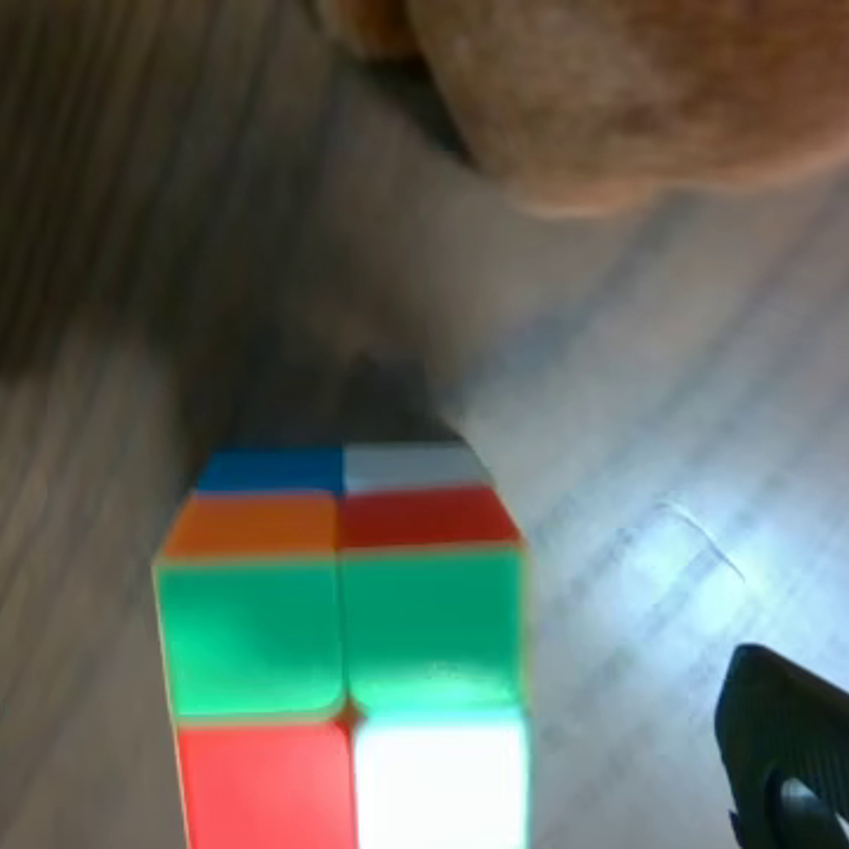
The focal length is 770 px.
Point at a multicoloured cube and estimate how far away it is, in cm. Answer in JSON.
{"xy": [340, 557], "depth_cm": 9.9}
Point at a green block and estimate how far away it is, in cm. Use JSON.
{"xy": [251, 637], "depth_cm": 10.1}
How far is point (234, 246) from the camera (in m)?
0.138
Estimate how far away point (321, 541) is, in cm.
10.4
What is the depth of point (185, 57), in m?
0.130
